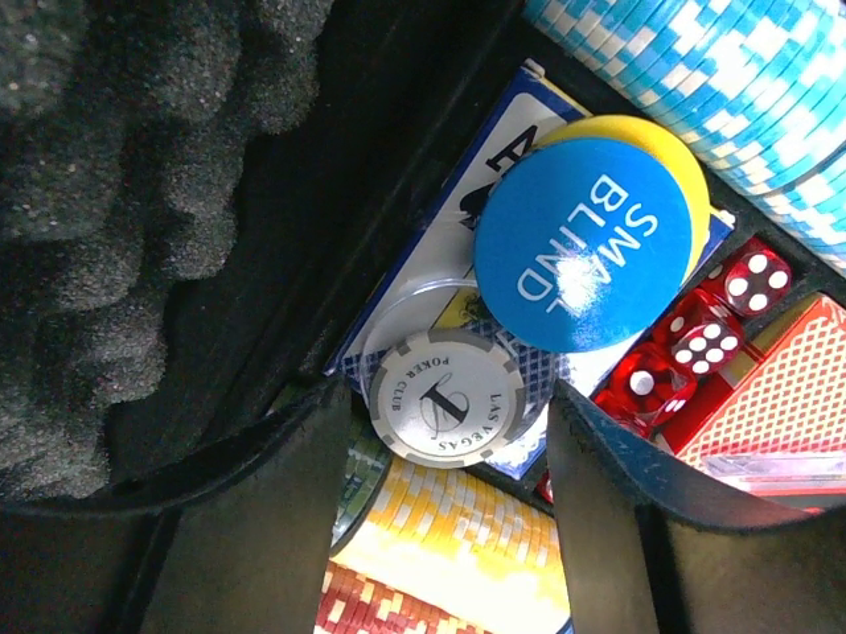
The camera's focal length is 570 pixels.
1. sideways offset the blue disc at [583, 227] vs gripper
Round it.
Right: 3 centimetres
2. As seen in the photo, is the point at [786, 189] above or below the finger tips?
Above
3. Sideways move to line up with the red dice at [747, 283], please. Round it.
Right: 8 centimetres
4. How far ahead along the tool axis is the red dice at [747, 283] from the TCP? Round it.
2 centimetres
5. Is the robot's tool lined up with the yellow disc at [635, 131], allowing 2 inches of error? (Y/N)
N
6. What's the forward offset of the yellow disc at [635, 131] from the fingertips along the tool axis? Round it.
3 centimetres
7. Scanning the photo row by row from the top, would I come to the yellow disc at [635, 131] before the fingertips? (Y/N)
Y
